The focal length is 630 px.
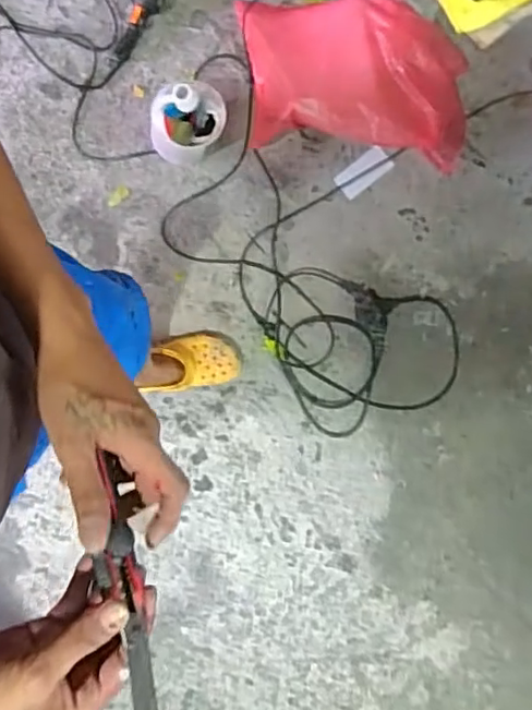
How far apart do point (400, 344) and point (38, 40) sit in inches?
44.73

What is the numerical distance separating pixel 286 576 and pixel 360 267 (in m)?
0.69

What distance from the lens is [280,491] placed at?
148.3 cm

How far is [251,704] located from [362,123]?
1239 millimetres

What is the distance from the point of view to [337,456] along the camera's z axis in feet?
4.90

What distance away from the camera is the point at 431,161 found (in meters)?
1.50

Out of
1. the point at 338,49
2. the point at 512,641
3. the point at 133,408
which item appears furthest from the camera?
the point at 512,641

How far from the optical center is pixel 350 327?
1483 millimetres

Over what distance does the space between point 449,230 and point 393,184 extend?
167 mm

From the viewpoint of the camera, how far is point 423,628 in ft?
4.96

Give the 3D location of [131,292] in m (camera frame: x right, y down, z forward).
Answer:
(-0.181, -0.087, 0.829)

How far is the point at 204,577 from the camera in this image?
1.47m

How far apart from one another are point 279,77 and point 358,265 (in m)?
0.48

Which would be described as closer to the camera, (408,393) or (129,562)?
(129,562)

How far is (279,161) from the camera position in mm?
1476

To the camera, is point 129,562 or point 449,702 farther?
point 449,702

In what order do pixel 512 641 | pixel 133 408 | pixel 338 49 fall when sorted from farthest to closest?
pixel 512 641 > pixel 338 49 > pixel 133 408

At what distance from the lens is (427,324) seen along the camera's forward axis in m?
1.52

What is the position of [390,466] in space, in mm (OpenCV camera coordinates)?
(264, 223, 1512)

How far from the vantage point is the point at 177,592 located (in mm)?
1461

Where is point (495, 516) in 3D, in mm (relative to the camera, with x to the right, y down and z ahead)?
(481, 321, 1525)

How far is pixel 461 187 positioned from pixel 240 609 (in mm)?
1062

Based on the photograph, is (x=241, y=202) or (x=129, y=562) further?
(x=241, y=202)
